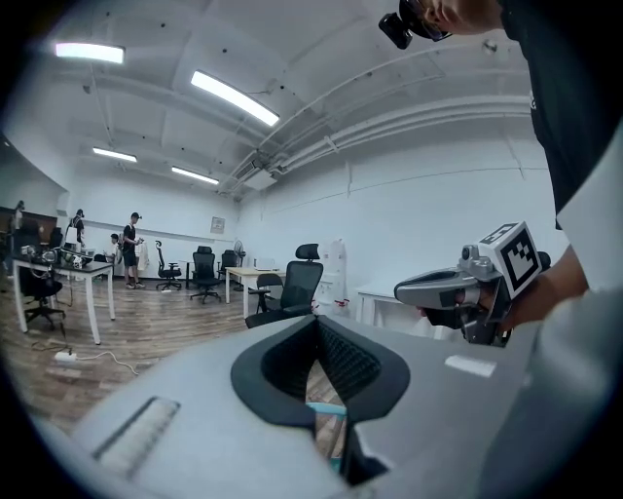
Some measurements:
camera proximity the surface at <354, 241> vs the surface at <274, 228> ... The surface at <354, 241>.
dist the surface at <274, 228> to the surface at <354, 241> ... 200 centimetres.
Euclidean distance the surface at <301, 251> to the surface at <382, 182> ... 151 centimetres.
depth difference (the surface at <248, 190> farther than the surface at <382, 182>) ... 254 centimetres.
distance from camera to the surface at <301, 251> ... 164 centimetres.
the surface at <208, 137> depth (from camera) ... 229 centimetres.
